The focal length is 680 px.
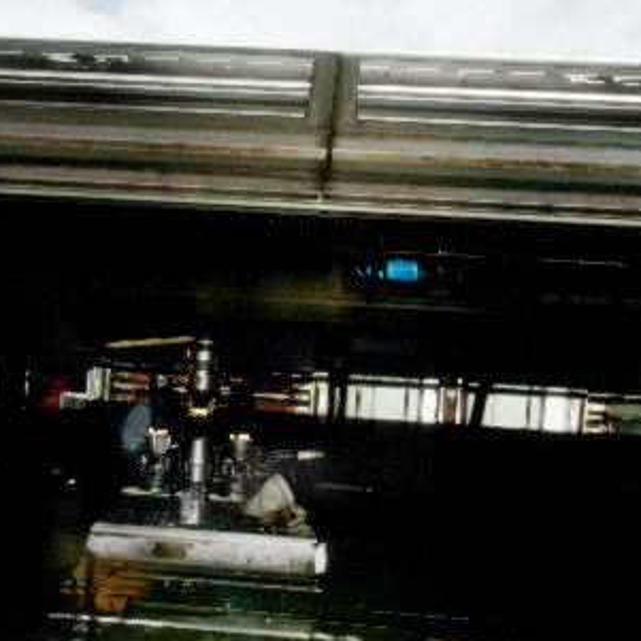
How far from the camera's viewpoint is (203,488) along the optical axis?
873cm

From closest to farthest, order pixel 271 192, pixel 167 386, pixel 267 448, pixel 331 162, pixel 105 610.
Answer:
pixel 271 192, pixel 331 162, pixel 105 610, pixel 167 386, pixel 267 448

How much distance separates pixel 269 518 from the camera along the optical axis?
29.5 ft

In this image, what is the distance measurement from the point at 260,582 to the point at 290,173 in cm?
663

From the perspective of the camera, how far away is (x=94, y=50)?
10.3ft

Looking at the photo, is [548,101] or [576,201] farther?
[548,101]

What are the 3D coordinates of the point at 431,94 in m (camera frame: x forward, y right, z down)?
(3.54, 0.55, -1.12)

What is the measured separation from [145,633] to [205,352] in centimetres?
361

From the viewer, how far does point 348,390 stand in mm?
10271

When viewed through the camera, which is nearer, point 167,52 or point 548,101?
point 167,52

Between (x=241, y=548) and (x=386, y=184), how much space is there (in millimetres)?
6860

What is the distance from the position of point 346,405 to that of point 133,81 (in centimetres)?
727

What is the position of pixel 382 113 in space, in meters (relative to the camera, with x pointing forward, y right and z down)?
(3.84, 0.33, -1.12)

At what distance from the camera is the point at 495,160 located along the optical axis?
8.06 ft

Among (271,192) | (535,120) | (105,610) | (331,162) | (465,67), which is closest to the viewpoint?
(271,192)

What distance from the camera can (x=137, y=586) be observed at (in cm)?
714

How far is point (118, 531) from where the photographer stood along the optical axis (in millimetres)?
8319

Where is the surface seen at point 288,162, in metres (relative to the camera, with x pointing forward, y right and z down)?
(2.41, -0.12, -0.54)

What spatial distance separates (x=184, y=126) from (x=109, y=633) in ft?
17.4

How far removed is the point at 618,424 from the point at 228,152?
927cm

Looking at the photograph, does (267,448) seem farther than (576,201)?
Yes

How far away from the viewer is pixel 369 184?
2.32 metres

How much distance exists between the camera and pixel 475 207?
2233 mm
